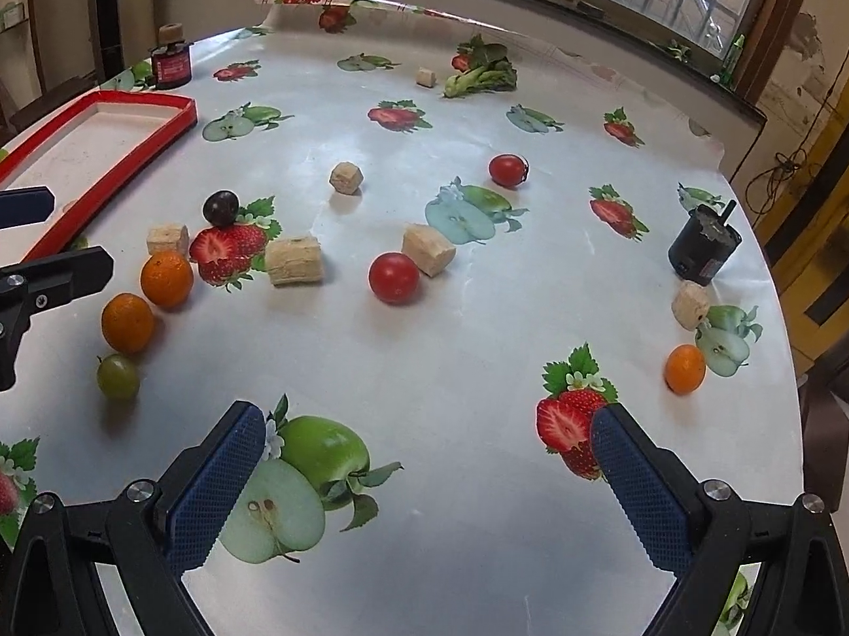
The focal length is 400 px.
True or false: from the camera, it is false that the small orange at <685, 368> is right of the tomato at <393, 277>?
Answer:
False.
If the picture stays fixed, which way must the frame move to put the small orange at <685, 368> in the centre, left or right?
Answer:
Right.
